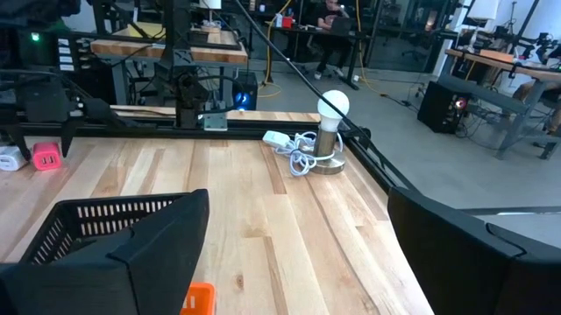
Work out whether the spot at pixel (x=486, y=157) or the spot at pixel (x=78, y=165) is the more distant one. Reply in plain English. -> In terms of distance to the camera, between the spot at pixel (x=486, y=157) and the spot at pixel (x=78, y=165) the larger belongs to the spot at pixel (x=486, y=157).
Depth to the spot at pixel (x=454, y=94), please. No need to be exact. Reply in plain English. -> The camera sees the spot at pixel (x=454, y=94) at a depth of 3.1 metres.
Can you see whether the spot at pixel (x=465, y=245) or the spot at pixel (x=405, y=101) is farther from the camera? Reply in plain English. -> Between the spot at pixel (x=465, y=245) and the spot at pixel (x=405, y=101), the more distant from the lens is the spot at pixel (x=405, y=101).
